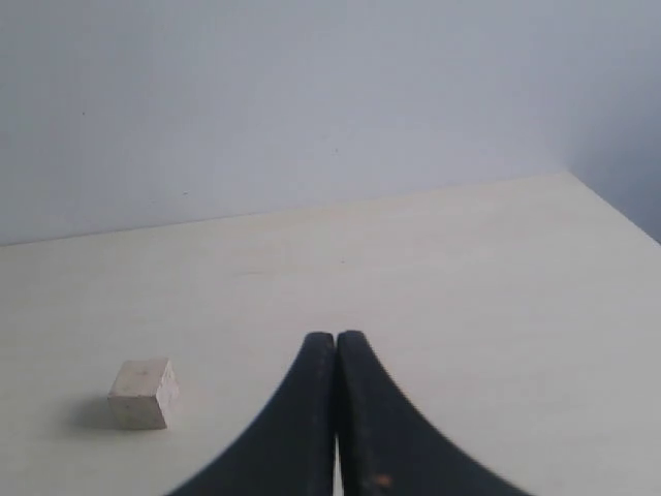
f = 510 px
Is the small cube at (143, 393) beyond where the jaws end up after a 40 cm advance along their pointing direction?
No.

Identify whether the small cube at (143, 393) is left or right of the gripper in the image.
Left.

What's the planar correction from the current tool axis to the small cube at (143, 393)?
14.4 cm left; 18.7 cm down.

